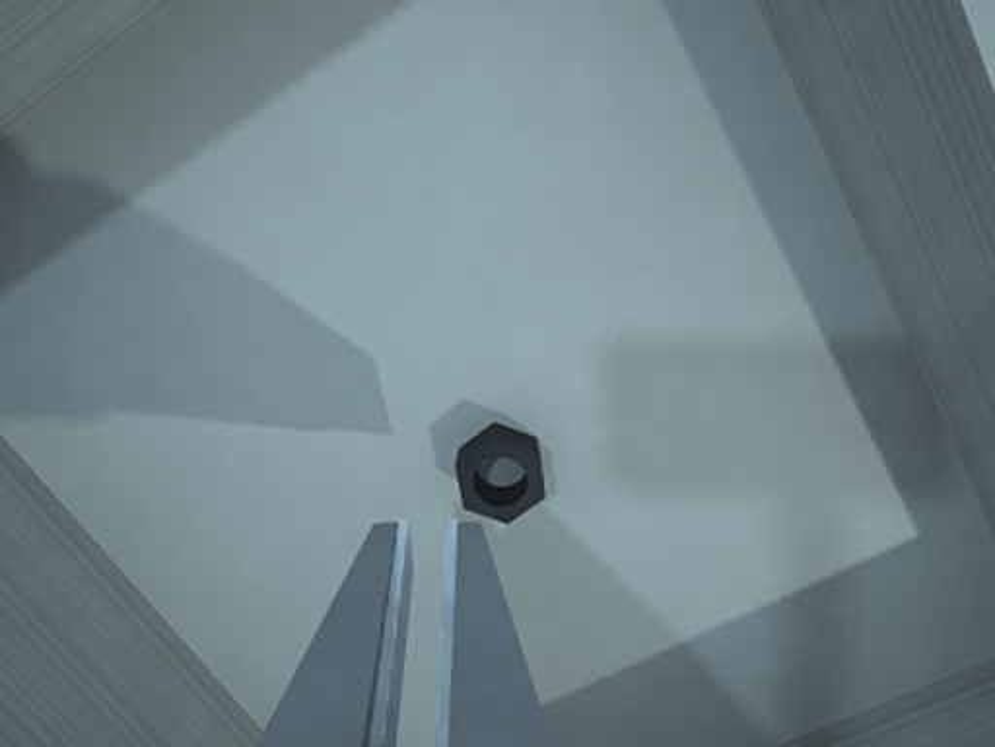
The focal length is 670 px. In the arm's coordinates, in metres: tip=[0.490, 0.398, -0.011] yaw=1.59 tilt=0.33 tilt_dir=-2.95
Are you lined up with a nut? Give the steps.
Nut: pixel (494, 495)
Going straight down, the gripper lands at: (448, 468)
Error right in the picture ≈ 0.012 m
Error up in the picture ≈ -0.004 m
Picture right, in the arm's axes = (cos(yaw), sin(yaw)) = (cos(1.59), sin(1.59)) = (-0.019, 1.000)
Picture up, in the arm's axes = (-sin(yaw), cos(yaw)) = (-1.000, -0.019)
Move = error right * picture right + error up * picture up = 0.012 * (-0.019, 1.000) + (-0.004) * (-1.000, -0.019) = (0.004, 0.012) m
Goal = tip + move = (0.490, 0.398) + (0.004, 0.012) = (0.494, 0.410) m
Distance to move = sqrt(0.004^2 + 0.012^2) = 0.013 m
Lined up (within 0.02 m)? 0.013 < 0.02, so yes
